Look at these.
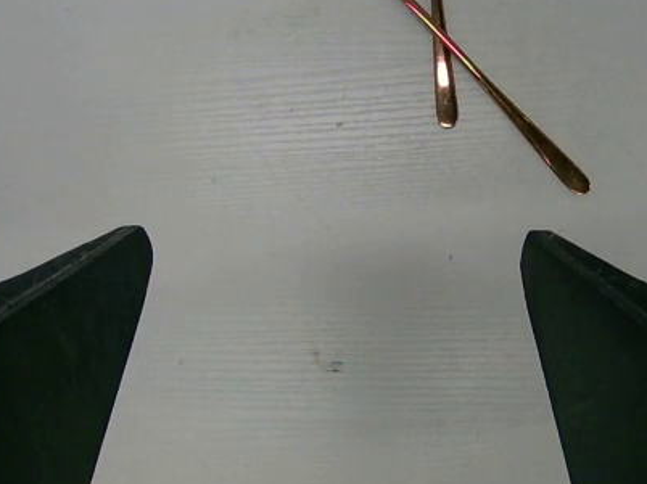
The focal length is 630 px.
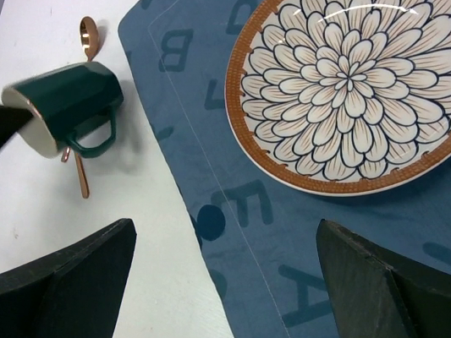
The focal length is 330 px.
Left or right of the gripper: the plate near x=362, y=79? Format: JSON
{"result": "right"}
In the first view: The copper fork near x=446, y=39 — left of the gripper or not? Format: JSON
{"result": false}
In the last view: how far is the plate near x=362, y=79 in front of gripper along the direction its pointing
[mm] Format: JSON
{"result_mm": 158}
